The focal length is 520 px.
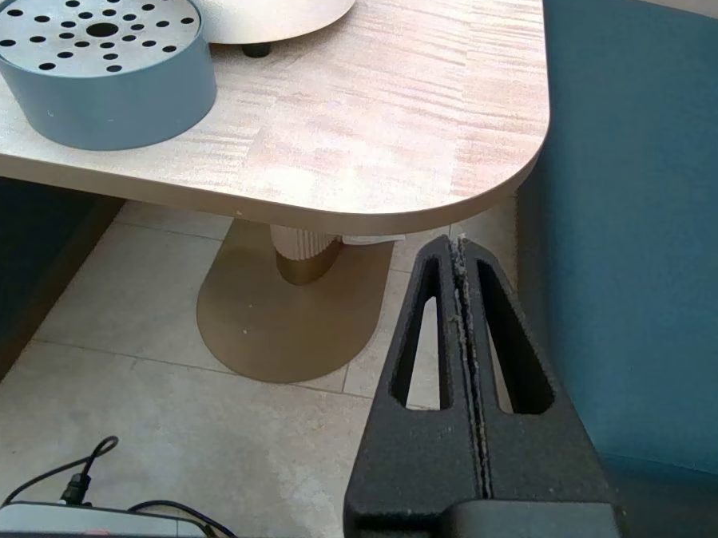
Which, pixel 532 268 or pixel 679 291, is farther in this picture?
pixel 532 268

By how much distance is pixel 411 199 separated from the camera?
1.041 feet

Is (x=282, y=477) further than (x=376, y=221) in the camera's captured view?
Yes

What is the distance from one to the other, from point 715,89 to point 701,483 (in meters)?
0.75

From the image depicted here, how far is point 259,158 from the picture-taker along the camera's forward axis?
0.34 metres

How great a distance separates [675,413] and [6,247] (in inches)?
39.99

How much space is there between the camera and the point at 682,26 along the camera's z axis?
1.05 metres

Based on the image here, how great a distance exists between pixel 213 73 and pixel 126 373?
2.702 feet

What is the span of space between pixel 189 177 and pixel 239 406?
0.75 metres

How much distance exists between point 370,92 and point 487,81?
0.09 meters

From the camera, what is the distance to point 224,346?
106.0 centimetres

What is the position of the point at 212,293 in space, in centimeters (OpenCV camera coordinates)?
(-31.1, 5.3, 113.4)

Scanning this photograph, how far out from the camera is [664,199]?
2.394ft

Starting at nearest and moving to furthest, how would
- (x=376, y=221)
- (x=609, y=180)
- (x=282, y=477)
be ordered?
1. (x=376, y=221)
2. (x=609, y=180)
3. (x=282, y=477)

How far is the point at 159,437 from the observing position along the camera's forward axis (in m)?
0.95

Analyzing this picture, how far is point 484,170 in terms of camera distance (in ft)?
1.10

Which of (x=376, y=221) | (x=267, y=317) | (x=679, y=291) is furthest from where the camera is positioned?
(x=267, y=317)

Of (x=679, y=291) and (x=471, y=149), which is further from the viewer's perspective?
(x=679, y=291)

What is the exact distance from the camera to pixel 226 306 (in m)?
1.12

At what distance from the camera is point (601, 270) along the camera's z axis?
654mm

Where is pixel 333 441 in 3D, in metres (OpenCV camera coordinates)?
(-0.046, 0.321, 0.954)

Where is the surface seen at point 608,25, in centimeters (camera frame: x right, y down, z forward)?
(52.8, -51.8, 104.7)

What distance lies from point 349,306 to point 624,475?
2.186 ft
